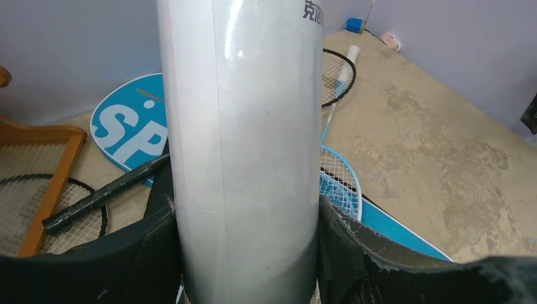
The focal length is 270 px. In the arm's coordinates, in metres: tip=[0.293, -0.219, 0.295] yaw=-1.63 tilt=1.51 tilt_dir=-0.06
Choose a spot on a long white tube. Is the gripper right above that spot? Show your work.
Long white tube: pixel (241, 47)
Going straight down, the gripper lands at: (258, 200)
Gap right in the picture ≈ -0.006 m
Gap up in the picture ≈ 0.001 m
Picture right, in the arm's axes = (cos(yaw), sin(yaw)) = (cos(-1.63), sin(-1.63)) = (-0.059, -0.998)
Picture up, in the arm's axes = (-sin(yaw), cos(yaw)) = (0.998, -0.059)
Move = gap right × picture right + gap up × picture up = -0.006 × (-0.059, -0.998) + 0.001 × (0.998, -0.059) = (0.001, 0.006) m
Goal = tip + move = (0.293, -0.219) + (0.001, 0.006) = (0.294, -0.213) m
Length of the move = √(0.001² + 0.006²) = 0.006 m
Lined up (within 0.02 m)? 0.006 < 0.02, so yes
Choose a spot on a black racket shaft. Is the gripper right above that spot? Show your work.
Black racket shaft: pixel (95, 199)
Going straight down, the gripper lands at: (258, 200)
Gap right in the picture ≈ -0.247 m
Gap up in the picture ≈ 0.129 m
Picture right, in the arm's axes = (cos(yaw), sin(yaw)) = (cos(-1.63), sin(-1.63)) = (-0.059, -0.998)
Picture up, in the arm's axes = (-sin(yaw), cos(yaw)) = (0.998, -0.059)
Move = gap right × picture right + gap up × picture up = -0.247 × (-0.059, -0.998) + 0.129 × (0.998, -0.059) = (0.143, 0.239) m
Goal = tip + move = (0.293, -0.219) + (0.143, 0.239) = (0.436, 0.020) m
Length of the move = √(0.143² + 0.239²) = 0.279 m
Lined up (within 0.02 m)? 0.279 ≥ 0.02, so no
